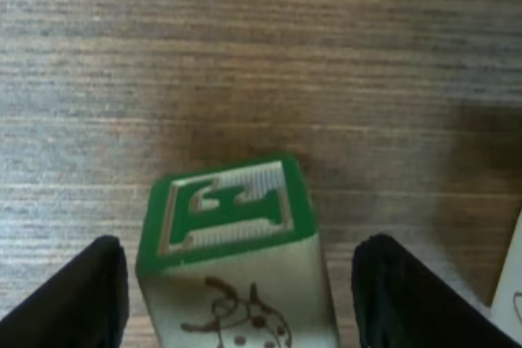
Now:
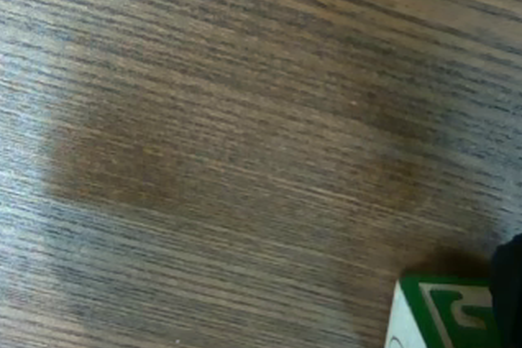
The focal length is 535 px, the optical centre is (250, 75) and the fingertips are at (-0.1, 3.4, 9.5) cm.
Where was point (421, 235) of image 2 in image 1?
[226, 141]
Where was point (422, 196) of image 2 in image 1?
[209, 99]
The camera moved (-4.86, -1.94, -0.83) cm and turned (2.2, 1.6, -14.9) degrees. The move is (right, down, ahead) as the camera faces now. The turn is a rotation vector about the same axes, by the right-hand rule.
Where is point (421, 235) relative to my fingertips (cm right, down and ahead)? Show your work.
In image 1: (226, 141)
Lens distortion: small
Without the rotation = (226, 141) rotated by (-2.2, -1.6, 14.9) degrees = (192, 151)
Shift in x = 192 − 421 = -229 px
Pixels from centre = 192 − 250 = -58 px
Depth = (focal length × move right − pixels from centre × move ahead) / shift = (535 × (-4.86) − (-58) × (-0.83)) / (-229) = (-2600.1 − 48.14) / (-229) = -2648.24 / (-229) = 11.6 cm
Right of the camera = (x − centre x) × depth / focal length = (421 − 250) × 11.6 / 535 = 3.7 cm
Down from the camera = (y − centre y) × depth / focal length = (235 − 75) × 11.6 / 535 = 3.5 cm
From the fingertips = (right, down, depth) − fingertips = (3.7, 3.5, 11.6) − (-0.1, 3.4, 9.5) = (3.8, 0.1, 2.1) cm
Would closing now pinch that exact spot? no
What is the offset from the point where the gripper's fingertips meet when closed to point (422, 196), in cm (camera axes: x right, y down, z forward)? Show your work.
In image 1: (209, 99)
Lens distortion: small
Without the rotation = (209, 99) rotated by (-2.2, -1.6, 14.9) degrees = (187, 106)
Shift in x = 187 − 422 = -235 px
Pixels from centre = 187 − 250 = -63 px
Depth = (focal length × move right − pixels from centre × move ahead) / shift = (535 × (-4.86) − (-63) × (-0.83)) / (-235) = (-2600.1 − 52.29) / (-235) = -2652.39 / (-235) = 11.3 cm
Right of the camera = (x − centre x) × depth / focal length = (422 − 250) × 11.3 / 535 = 3.6 cm
Down from the camera = (y − centre y) × depth / focal length = (196 − 75) × 11.3 / 535 = 2.6 cm
From the fingertips = (right, down, depth) − fingertips = (3.6, 2.6, 11.3) − (-0.1, 3.4, 9.5) = (3.7, -0.8, 1.8) cm
Would closing now pinch that exact spot? no
